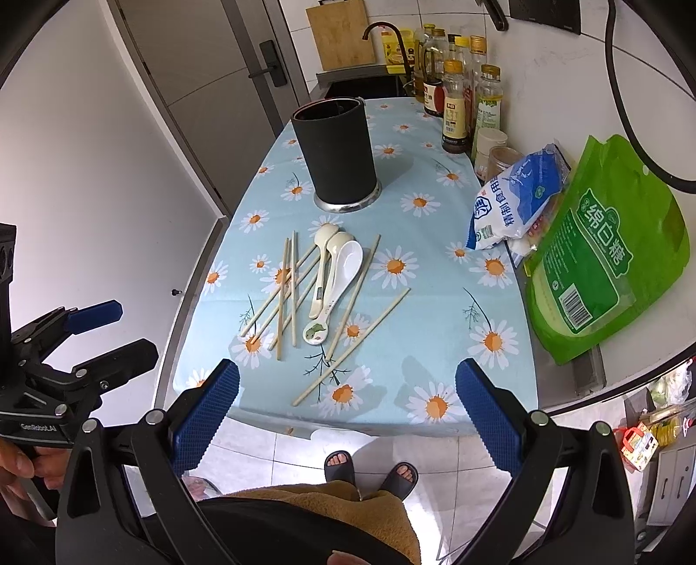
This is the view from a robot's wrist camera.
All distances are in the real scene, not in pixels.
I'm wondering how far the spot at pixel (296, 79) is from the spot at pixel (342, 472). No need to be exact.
181cm
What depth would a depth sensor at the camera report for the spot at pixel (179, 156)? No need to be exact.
139cm
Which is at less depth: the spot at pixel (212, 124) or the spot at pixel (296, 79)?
the spot at pixel (296, 79)
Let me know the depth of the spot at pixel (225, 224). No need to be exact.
194cm
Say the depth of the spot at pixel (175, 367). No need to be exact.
139cm
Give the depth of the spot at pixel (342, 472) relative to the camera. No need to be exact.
89cm
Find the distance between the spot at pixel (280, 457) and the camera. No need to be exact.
100cm
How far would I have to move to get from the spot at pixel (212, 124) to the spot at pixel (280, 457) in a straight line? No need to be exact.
183cm
